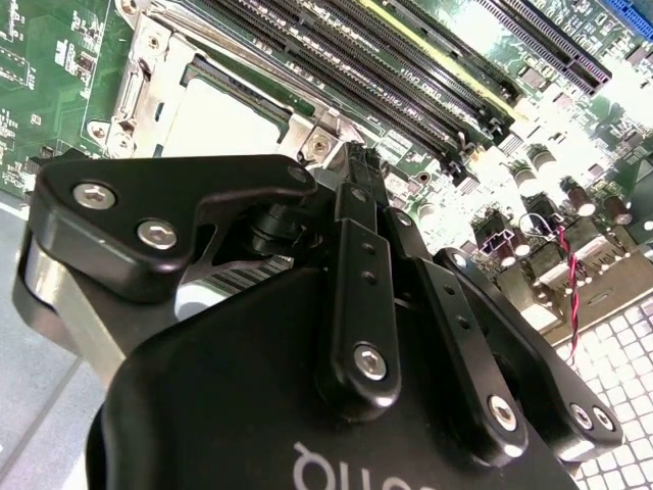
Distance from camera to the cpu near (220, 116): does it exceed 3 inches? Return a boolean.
true
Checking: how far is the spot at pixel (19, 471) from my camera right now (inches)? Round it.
6
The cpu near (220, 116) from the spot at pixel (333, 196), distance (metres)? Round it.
0.06
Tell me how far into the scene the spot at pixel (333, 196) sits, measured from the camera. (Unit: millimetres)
129
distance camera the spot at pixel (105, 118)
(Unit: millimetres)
171
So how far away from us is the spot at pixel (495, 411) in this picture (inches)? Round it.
3
